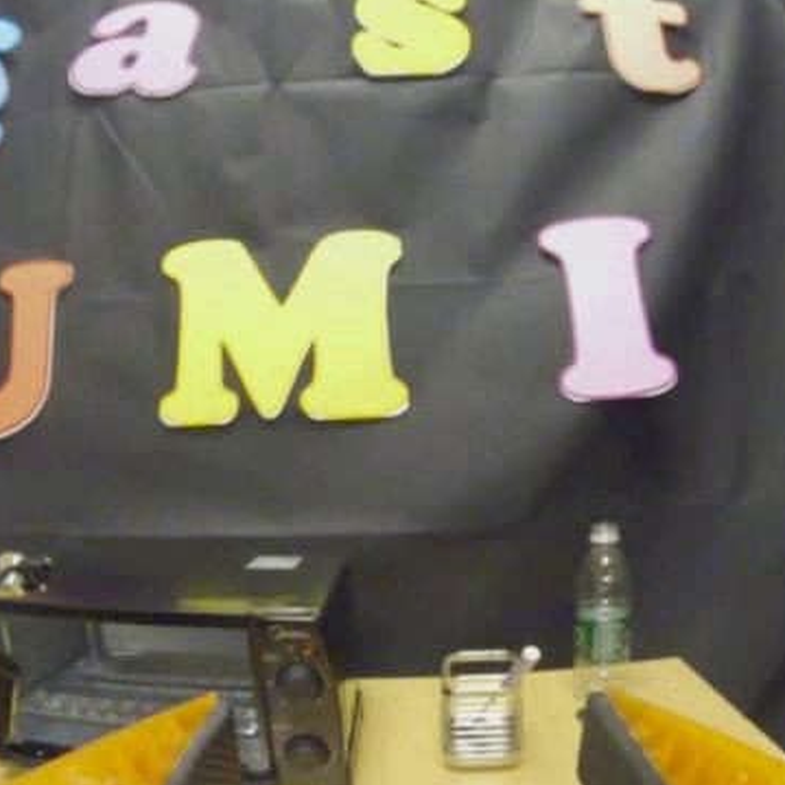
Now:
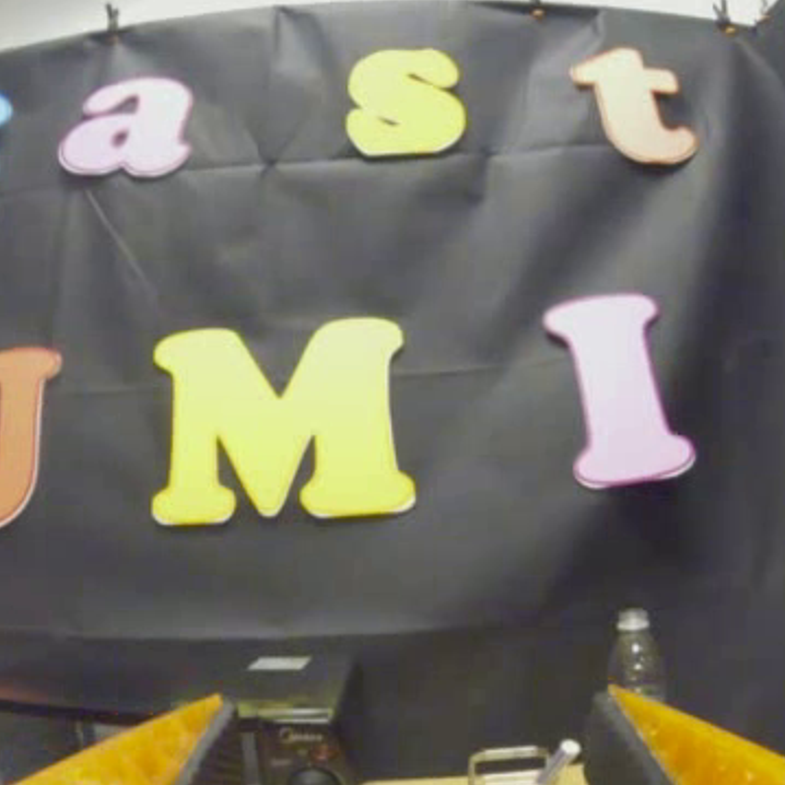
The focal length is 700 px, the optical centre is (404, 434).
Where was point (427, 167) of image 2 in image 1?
[430, 88]
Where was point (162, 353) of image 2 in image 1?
[170, 263]
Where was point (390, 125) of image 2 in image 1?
[395, 48]
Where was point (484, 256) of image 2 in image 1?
[483, 175]
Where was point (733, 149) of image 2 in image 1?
[738, 82]
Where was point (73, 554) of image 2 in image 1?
[83, 456]
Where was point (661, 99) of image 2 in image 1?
[669, 30]
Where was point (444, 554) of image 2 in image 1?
[435, 458]
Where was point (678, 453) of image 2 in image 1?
[662, 373]
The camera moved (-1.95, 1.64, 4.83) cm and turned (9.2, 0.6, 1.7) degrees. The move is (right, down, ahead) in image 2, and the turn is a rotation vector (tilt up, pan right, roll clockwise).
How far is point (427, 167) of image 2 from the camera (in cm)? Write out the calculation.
In image 1: (430, 88)
Lens distortion: too large to triangulate
Estimated depth ≈ 100.4 cm
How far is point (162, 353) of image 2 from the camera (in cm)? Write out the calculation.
In image 1: (170, 263)
Lens distortion: too large to triangulate
Estimated depth ≈ 93.6 cm
